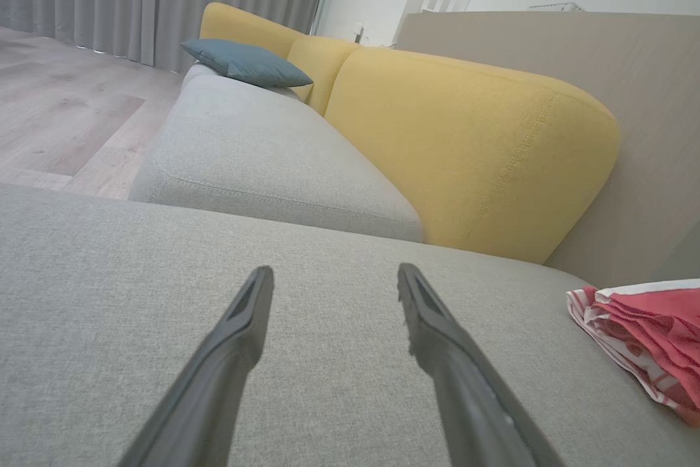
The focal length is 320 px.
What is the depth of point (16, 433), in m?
0.129
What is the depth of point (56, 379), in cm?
15.3
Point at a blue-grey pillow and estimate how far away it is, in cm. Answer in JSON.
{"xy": [247, 63], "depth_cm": 140.8}
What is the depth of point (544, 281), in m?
0.508
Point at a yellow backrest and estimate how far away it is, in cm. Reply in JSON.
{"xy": [490, 140], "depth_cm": 61.7}
